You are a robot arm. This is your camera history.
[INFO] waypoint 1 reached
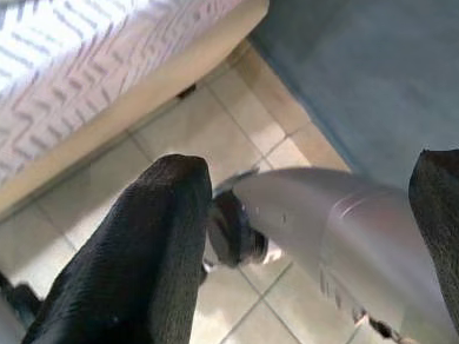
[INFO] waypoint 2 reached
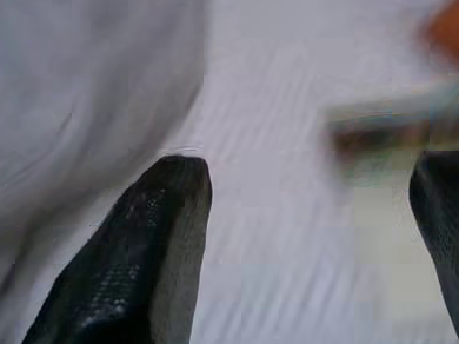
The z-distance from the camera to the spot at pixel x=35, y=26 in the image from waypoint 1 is 36.2 cm.
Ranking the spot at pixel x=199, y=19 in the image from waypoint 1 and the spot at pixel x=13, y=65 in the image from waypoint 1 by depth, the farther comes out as the spot at pixel x=199, y=19 in the image from waypoint 1.
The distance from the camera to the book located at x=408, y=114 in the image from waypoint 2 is 51.3 cm.
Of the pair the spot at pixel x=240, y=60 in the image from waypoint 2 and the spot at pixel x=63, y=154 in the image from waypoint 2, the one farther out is the spot at pixel x=240, y=60 in the image from waypoint 2.
